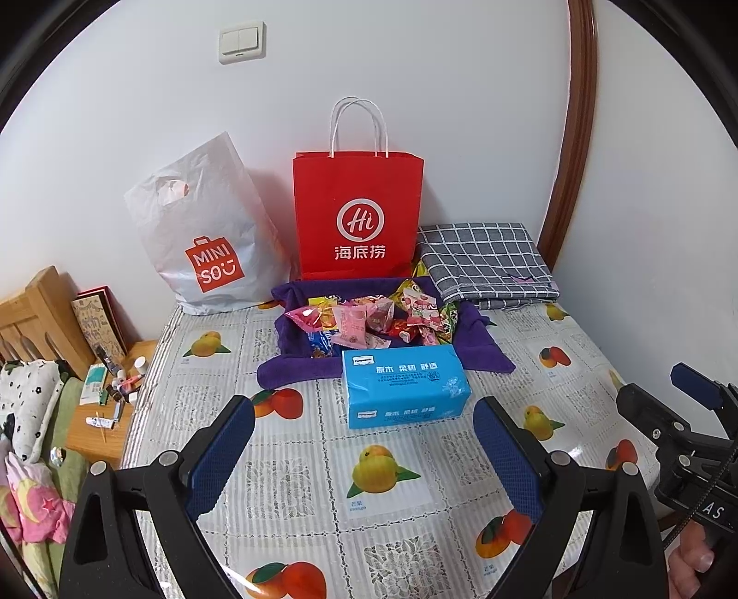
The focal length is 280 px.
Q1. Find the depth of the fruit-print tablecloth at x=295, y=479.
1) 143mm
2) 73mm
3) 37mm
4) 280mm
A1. 4

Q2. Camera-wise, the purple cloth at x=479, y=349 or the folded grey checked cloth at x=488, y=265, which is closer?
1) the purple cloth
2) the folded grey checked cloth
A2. 1

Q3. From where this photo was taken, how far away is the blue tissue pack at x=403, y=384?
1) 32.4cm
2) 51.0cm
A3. 1

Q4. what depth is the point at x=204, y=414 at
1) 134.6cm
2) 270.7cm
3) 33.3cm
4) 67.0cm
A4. 3

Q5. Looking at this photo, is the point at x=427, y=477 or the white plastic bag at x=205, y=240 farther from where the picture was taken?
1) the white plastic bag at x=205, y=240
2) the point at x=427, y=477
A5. 1

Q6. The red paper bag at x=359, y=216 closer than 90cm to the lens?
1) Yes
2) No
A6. 1

